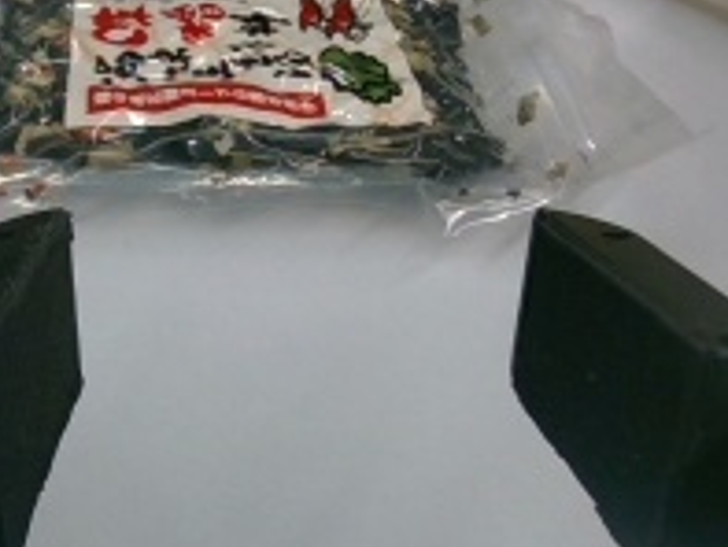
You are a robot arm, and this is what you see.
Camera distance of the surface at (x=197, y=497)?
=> Roughly 0.183 meters
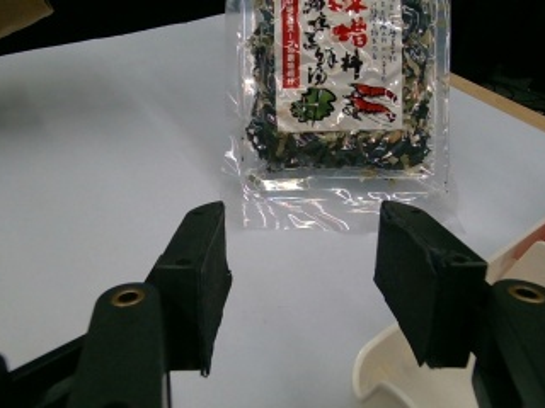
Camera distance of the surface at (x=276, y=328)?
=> Roughly 0.226 meters
